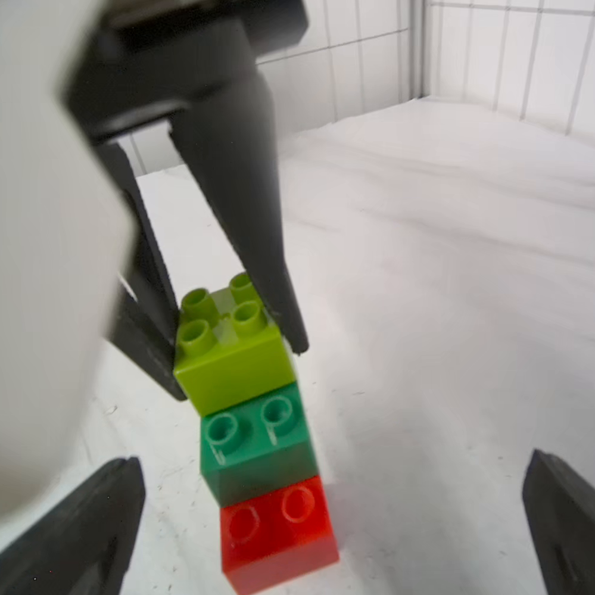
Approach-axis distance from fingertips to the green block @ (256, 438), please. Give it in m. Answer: The green block @ (256, 438) is 0.023 metres ahead.
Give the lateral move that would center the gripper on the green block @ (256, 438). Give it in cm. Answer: Maybe 2.3 centimetres left.
